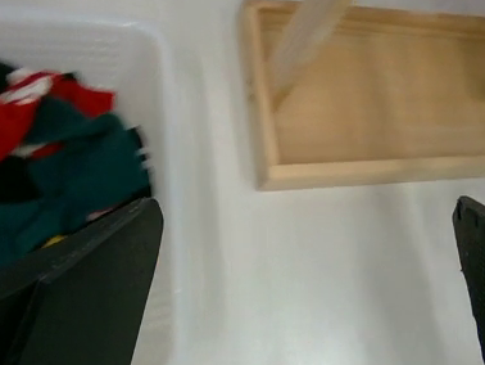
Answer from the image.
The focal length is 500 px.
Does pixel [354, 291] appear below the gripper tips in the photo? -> Yes.
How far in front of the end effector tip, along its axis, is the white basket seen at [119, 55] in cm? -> That'd be 32.8cm.
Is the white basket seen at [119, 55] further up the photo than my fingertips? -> Yes.
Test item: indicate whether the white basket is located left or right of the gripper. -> The white basket? left.
